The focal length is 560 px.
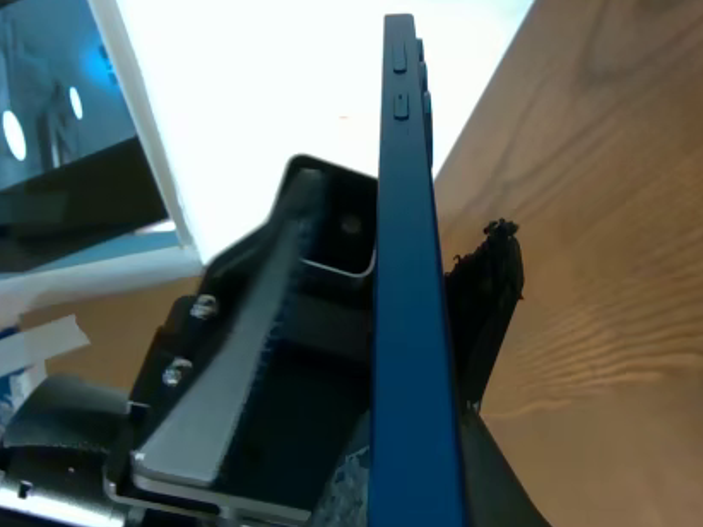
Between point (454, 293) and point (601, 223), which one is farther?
point (601, 223)

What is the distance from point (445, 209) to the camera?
797 millimetres

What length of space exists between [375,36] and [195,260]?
50.2 centimetres

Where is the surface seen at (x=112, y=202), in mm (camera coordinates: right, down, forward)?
(-303, -78, 735)

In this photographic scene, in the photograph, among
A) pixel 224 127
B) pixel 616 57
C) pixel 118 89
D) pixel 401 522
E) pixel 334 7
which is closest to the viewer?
pixel 401 522

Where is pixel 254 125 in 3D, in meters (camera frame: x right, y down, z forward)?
(-0.103, -0.149, 0.608)

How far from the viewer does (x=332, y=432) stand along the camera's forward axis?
0.533 ft

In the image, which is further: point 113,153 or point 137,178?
point 137,178

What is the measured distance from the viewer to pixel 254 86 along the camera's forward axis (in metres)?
0.548

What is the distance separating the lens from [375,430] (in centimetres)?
7.6

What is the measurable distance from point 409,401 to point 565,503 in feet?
2.214

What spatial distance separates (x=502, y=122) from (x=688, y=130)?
249 millimetres

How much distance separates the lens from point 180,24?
469mm

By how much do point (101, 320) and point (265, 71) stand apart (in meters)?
0.495

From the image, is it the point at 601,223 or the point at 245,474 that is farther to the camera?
the point at 601,223

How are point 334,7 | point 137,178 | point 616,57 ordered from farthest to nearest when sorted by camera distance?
point 137,178, point 334,7, point 616,57

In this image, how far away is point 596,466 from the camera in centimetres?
56.3

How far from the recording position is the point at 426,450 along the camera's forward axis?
0.072 metres

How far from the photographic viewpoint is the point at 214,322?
162mm

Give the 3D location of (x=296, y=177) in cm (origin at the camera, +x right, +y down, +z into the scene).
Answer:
(-1.9, -3.1, 20.3)

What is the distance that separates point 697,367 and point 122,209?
683mm

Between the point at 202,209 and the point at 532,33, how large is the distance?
476 mm

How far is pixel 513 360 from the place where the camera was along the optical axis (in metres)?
0.691
